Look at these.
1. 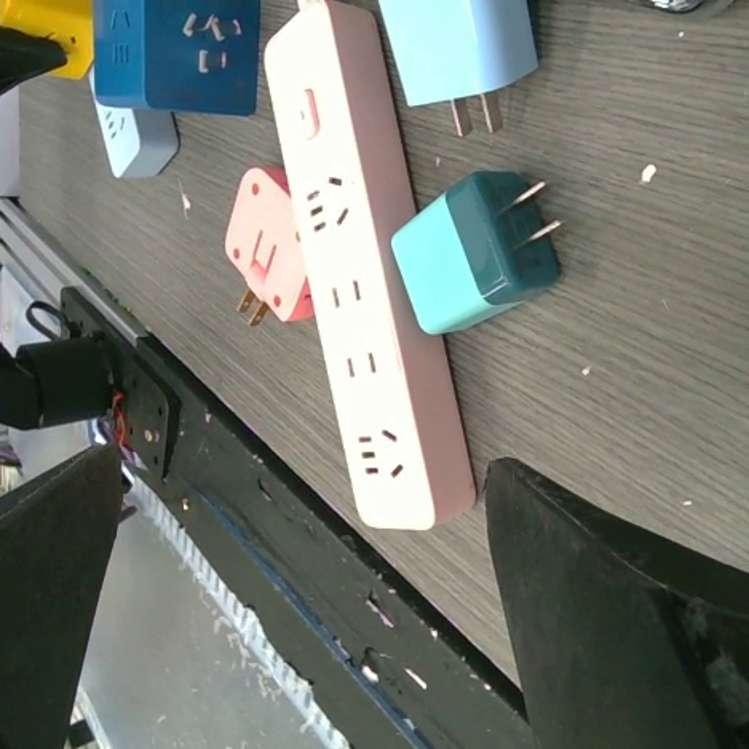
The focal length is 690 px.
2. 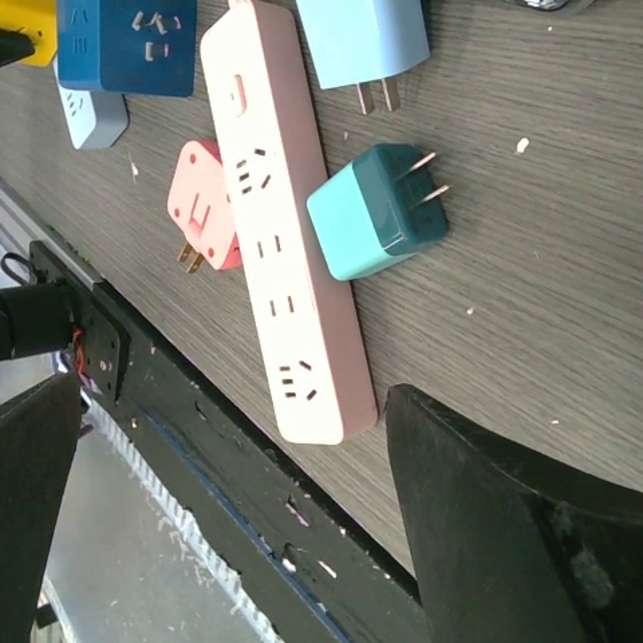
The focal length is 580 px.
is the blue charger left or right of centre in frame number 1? Left.
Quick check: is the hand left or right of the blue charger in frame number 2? Right.
